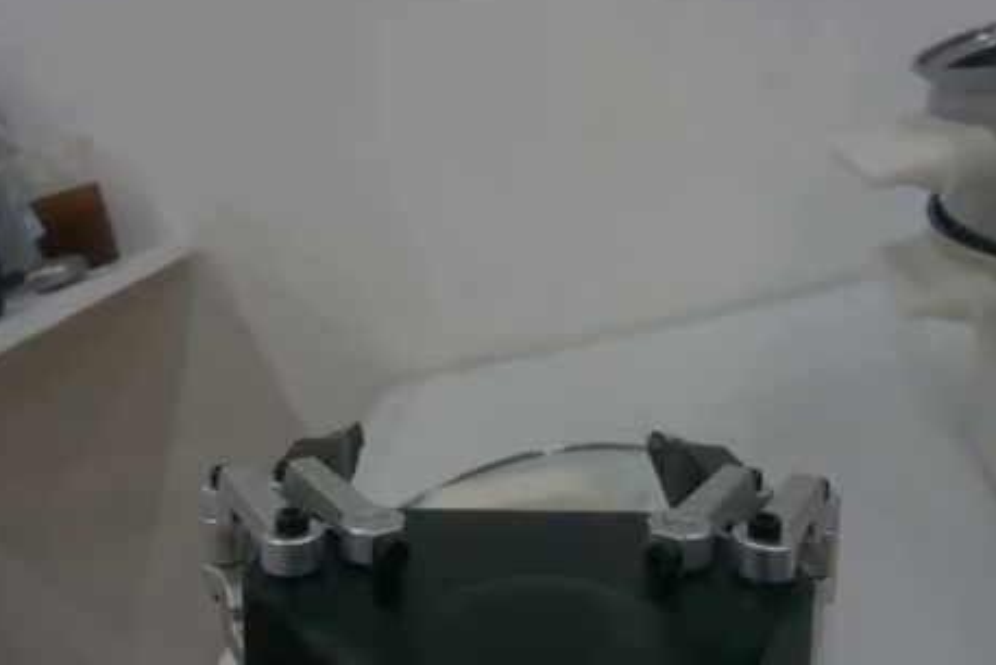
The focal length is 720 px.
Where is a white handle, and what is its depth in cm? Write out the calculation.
Pixel: (940, 291)
Opposite edges: (919, 317), (955, 262)
Size in the image = √((955 - 919)² + (317 - 262)²) = 66 px
Physical size ≈ 3.0 cm
Depth = focal length × physical size / size in the image = 720 × 3.0 / 66 = 32.7 cm
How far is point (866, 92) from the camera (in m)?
0.606
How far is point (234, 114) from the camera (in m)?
0.716
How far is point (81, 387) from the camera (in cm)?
83.7
